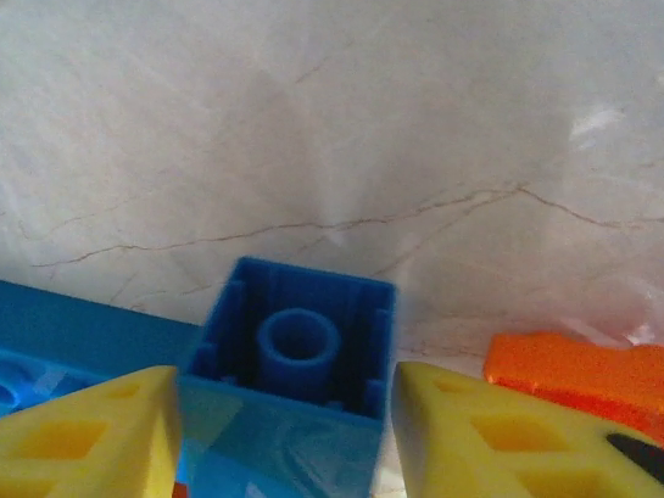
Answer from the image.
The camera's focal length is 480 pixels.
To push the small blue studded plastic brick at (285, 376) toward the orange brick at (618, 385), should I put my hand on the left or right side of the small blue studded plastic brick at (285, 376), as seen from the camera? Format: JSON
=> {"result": "left"}
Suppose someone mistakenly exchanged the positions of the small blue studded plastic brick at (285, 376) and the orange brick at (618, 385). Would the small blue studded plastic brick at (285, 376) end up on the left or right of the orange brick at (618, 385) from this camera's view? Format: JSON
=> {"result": "right"}
